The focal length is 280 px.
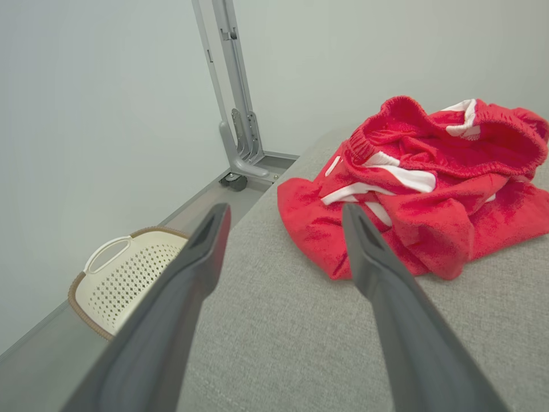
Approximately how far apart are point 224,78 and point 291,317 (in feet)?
2.80

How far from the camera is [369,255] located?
0.260 ft

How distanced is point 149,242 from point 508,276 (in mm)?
671

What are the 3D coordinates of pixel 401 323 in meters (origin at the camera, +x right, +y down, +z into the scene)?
(0.029, 0.027, 0.064)

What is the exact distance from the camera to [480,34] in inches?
22.18

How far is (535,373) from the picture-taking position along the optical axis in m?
0.16

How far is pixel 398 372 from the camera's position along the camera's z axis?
6.3 cm

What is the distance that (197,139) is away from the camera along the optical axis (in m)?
0.84

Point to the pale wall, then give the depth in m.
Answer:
(25, 114), 0.481 m

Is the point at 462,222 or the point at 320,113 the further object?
the point at 320,113

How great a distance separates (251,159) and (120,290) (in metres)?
0.64

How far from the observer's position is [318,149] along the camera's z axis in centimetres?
43.8

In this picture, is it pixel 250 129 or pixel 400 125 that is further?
pixel 250 129

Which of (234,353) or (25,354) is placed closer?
(234,353)

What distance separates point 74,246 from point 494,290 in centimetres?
73.0

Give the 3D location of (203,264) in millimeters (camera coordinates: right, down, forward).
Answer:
(-20, 16, 78)

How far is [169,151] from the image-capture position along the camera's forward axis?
76.2 centimetres

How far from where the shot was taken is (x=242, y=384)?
0.660 ft
